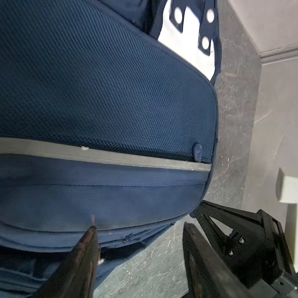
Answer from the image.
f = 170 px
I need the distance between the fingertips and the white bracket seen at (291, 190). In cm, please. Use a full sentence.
From the fingertips, the distance to the white bracket seen at (291, 190) comes to 16.1 cm.

